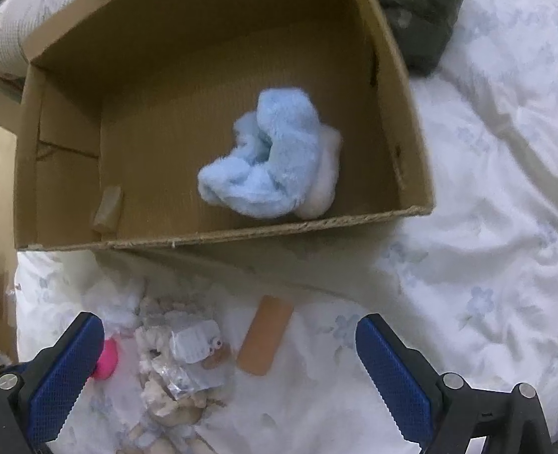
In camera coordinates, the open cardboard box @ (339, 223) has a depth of 4.8 inches.
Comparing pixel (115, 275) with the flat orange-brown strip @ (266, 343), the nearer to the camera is the flat orange-brown strip @ (266, 343).
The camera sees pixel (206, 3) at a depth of 7.4 inches.
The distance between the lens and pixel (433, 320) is 6.6 inches.
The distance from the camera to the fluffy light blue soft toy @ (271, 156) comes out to 7.0 inches.
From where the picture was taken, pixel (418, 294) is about 6.7 inches away.
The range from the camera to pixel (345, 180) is 8.2 inches.
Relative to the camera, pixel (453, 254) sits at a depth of 6.7 inches.
